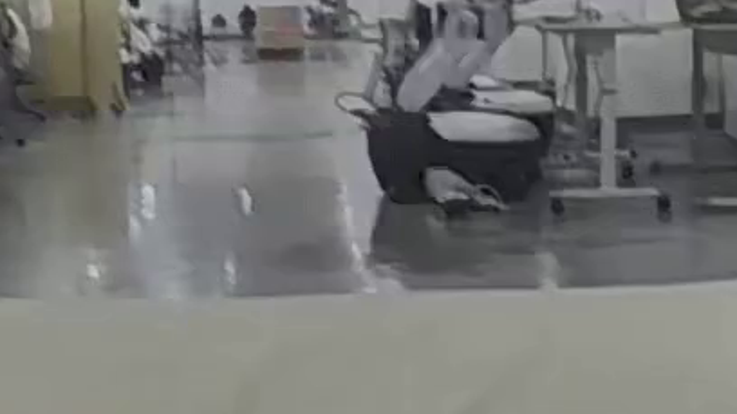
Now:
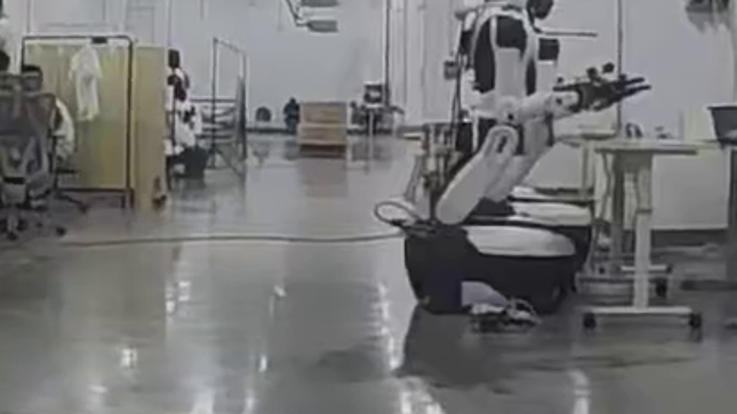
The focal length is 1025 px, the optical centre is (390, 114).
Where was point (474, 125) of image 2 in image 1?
[432, 13]
